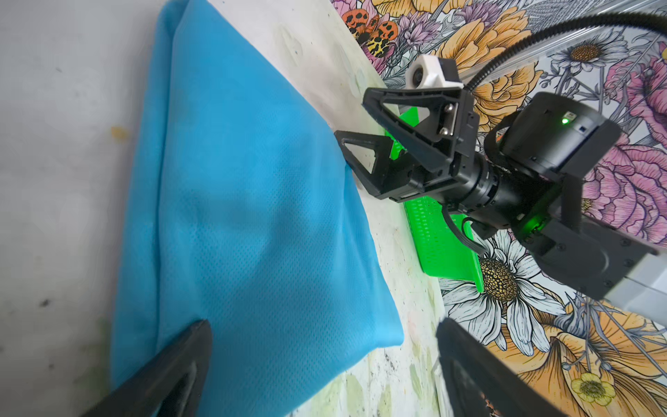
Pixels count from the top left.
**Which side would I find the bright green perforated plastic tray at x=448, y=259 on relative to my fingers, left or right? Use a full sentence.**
To reach the bright green perforated plastic tray at x=448, y=259, the hand has to go right.

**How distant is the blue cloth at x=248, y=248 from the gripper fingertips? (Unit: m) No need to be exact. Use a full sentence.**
Distance from the claw tips to the blue cloth at x=248, y=248 is estimated at 0.05 metres.

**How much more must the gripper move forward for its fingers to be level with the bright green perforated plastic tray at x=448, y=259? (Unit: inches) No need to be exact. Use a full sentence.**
Depth-wise, along the approach, the bright green perforated plastic tray at x=448, y=259 lies in front of the fingers by 11 inches.

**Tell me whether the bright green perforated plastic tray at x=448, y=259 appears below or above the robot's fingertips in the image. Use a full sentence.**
In the image, the bright green perforated plastic tray at x=448, y=259 is above the robot's fingertips.

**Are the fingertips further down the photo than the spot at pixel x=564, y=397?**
No.

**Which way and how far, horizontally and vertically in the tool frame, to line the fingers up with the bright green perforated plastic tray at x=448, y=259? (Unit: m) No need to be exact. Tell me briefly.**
Move 0.22 metres to the right and 0.19 metres down.

